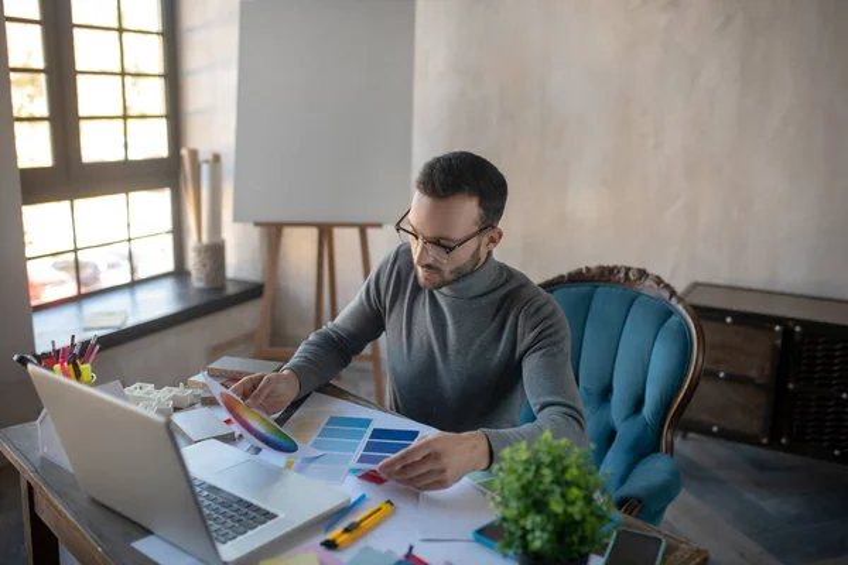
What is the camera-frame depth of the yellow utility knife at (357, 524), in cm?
112.8
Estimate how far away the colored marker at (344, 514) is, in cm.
117.0
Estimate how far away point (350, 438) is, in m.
1.478
